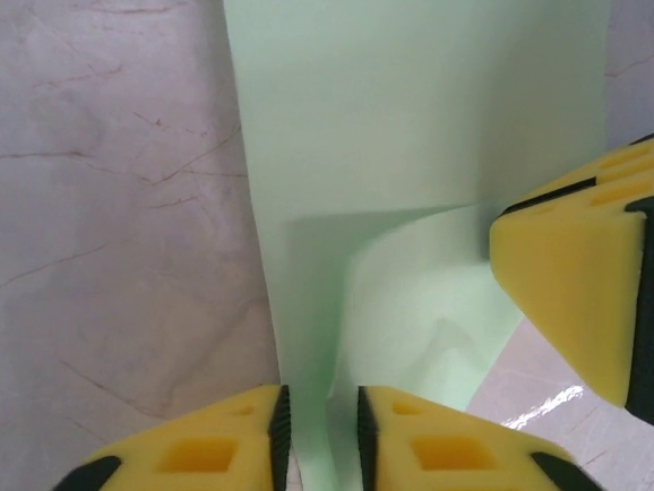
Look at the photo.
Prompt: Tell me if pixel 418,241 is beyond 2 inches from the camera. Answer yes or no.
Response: Yes

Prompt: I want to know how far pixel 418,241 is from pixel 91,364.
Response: 2.8 inches

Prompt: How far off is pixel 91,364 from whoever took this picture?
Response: 3.2 inches

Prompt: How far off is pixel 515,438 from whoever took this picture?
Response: 2.7 inches

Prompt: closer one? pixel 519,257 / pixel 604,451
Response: Pixel 519,257

